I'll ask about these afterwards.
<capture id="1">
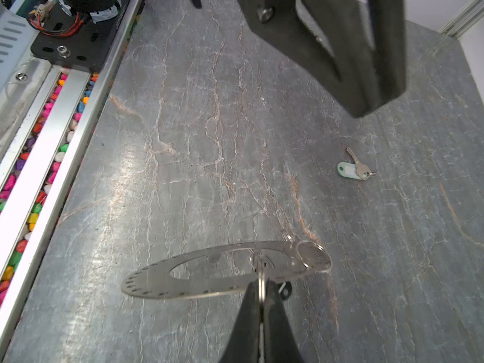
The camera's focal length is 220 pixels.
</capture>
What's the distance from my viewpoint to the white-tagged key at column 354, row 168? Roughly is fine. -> ~313mm
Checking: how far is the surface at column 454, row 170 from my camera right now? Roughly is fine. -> ~356mm
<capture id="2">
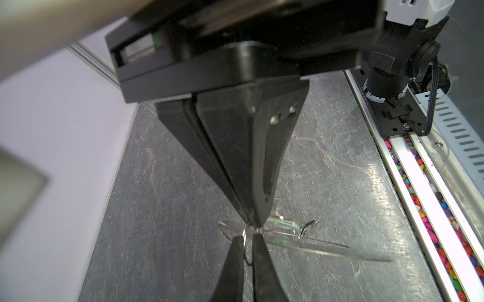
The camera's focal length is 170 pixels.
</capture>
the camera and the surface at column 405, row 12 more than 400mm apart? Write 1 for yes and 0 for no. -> 0
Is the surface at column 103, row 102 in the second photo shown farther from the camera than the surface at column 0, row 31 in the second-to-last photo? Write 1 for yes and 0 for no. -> 1
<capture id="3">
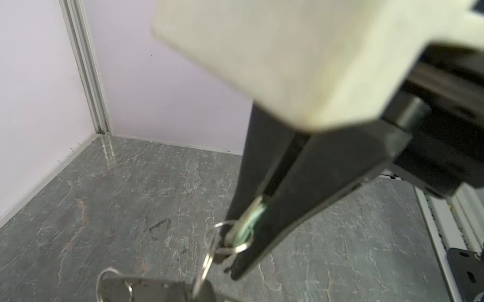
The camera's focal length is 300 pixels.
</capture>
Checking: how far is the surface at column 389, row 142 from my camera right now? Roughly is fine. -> ~95mm
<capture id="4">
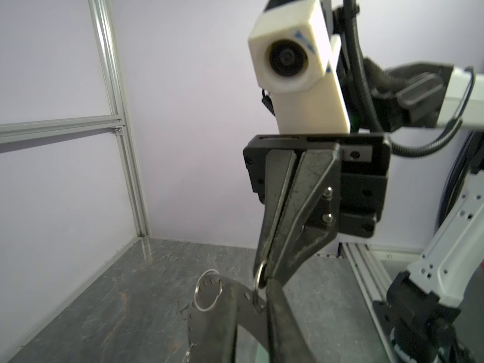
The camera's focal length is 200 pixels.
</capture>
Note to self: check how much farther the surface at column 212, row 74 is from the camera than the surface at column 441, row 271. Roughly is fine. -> ~273mm
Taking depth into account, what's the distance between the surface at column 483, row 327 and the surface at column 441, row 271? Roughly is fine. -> ~264mm
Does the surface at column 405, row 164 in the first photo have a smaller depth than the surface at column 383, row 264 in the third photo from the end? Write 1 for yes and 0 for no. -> 0
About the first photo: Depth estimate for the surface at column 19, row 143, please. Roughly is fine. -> ~244mm
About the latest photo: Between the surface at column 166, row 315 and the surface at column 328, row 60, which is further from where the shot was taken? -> the surface at column 166, row 315
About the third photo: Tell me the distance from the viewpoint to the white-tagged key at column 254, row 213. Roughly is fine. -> ~115mm
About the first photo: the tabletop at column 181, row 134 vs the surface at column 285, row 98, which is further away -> the surface at column 285, row 98
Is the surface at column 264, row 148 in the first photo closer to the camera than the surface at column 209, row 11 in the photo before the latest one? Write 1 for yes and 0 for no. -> 0
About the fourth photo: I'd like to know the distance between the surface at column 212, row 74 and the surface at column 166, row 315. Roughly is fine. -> ~592mm
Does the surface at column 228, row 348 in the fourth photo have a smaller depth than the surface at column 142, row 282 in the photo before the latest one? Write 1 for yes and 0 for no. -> 1
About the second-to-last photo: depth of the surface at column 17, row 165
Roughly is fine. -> ~547mm
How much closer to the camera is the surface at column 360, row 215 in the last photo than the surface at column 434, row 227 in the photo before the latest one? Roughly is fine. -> 405mm
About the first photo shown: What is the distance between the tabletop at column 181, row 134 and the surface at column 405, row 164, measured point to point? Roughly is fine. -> ~350mm
